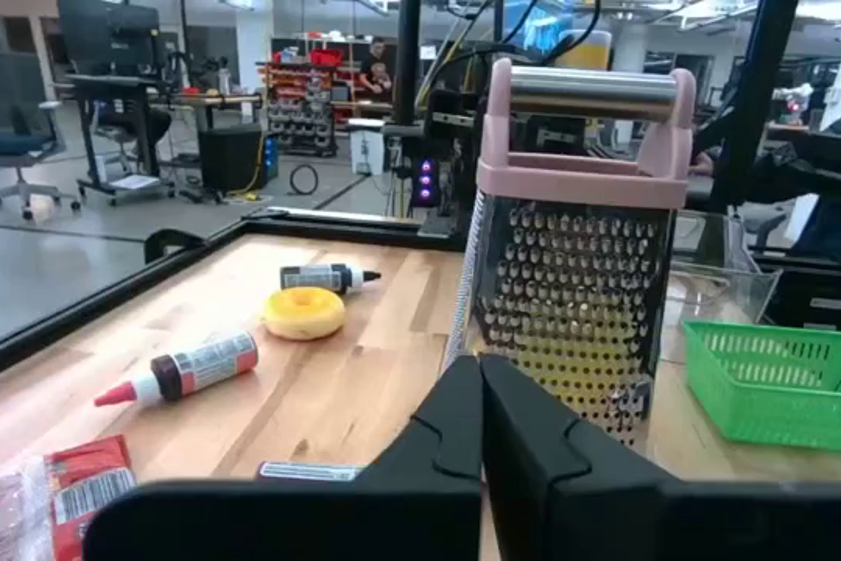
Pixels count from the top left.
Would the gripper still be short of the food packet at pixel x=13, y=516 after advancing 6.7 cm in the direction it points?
yep
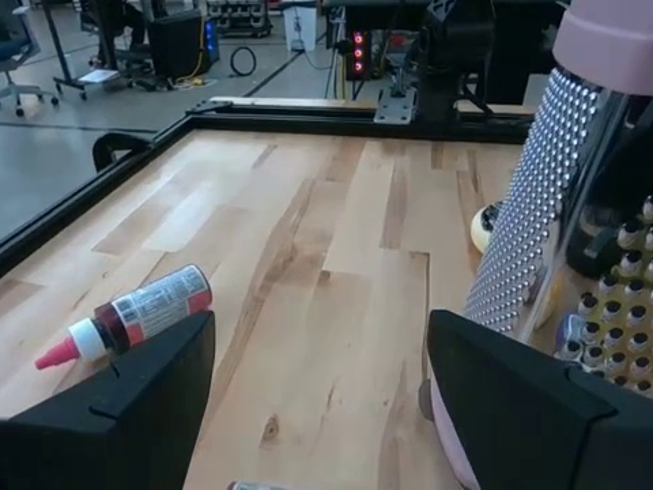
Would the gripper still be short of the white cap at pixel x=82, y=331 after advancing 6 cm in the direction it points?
yep
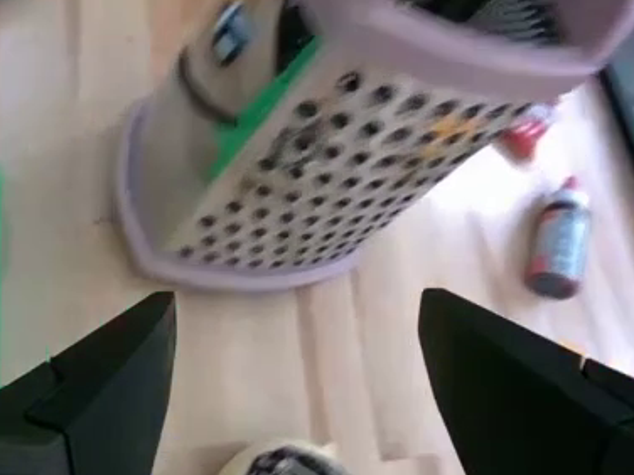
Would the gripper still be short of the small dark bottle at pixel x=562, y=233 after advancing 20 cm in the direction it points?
yep
